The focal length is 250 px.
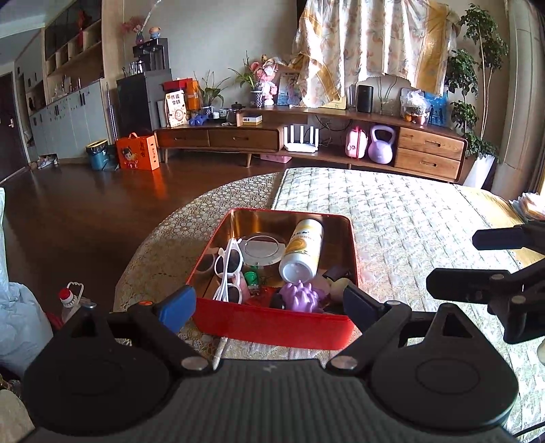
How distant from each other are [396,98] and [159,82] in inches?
80.72

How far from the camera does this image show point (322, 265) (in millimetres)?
362

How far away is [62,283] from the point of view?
1000mm

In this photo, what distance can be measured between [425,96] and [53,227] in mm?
3014

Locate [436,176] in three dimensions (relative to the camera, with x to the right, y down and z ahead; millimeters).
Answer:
(1175, -358, 1506)

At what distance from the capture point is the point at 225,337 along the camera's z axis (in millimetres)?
272

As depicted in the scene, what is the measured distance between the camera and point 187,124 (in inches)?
80.35

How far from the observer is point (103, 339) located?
5.9 cm

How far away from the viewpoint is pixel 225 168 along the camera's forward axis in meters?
2.026

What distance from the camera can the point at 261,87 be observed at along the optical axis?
5.836ft

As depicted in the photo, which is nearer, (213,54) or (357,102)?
(357,102)

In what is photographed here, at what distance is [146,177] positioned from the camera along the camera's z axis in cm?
201.4

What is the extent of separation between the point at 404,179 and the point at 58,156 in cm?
424.4

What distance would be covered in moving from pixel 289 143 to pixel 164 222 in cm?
157.1

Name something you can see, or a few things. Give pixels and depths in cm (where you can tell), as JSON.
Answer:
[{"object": "low wooden cabinet", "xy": [245, 138], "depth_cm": 185.1}, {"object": "quilted table cloth", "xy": [408, 218], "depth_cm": 47.4}, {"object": "purple spiky toy", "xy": [301, 296], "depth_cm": 25.5}, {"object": "red-capped water bottle", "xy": [69, 300]}, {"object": "round metal lid", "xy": [262, 248], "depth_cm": 35.9}, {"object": "red tin box", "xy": [272, 325], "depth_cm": 24.2}]

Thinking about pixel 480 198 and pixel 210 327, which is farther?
pixel 480 198

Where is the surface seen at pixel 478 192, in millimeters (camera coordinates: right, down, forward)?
(640, -108, 587)
